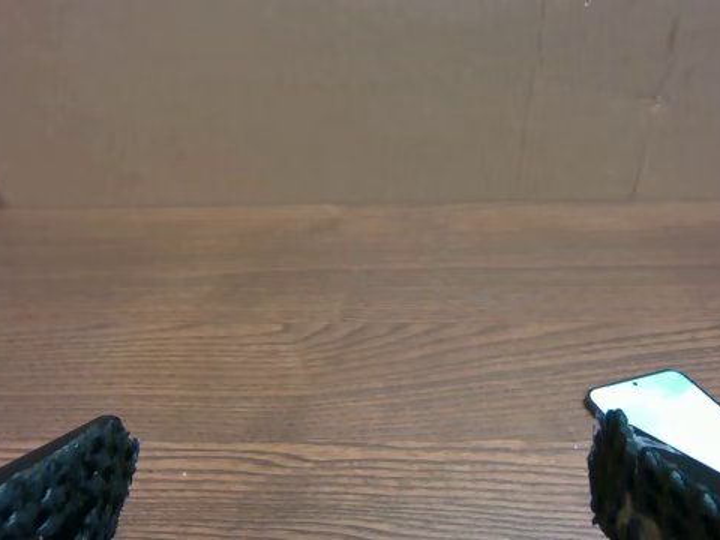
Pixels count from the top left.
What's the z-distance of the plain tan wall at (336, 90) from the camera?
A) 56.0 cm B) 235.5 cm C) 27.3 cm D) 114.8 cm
A)
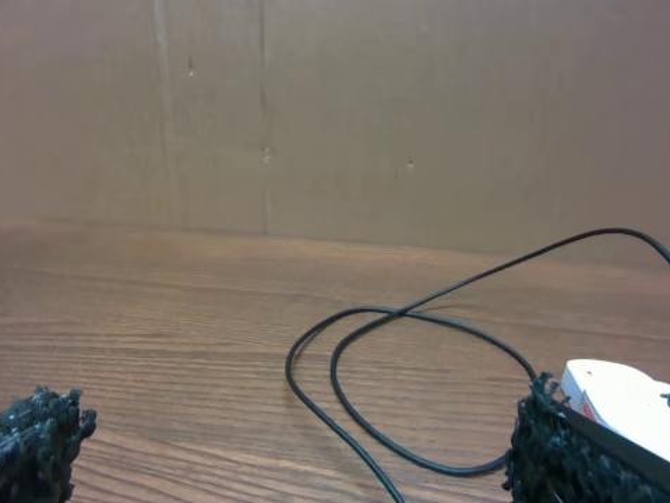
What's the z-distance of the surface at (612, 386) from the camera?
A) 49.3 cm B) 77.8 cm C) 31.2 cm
C)
